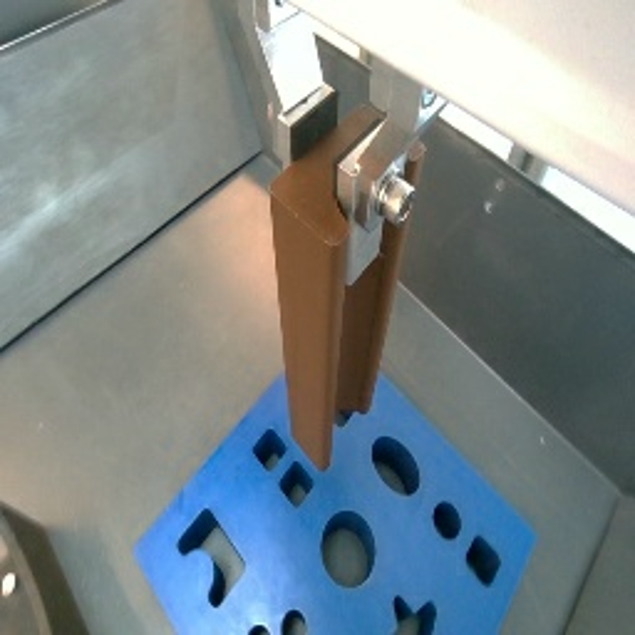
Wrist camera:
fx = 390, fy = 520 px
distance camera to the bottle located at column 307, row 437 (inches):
not visible
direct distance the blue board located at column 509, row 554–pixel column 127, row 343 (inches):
16.1
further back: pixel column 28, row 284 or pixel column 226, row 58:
pixel column 226, row 58
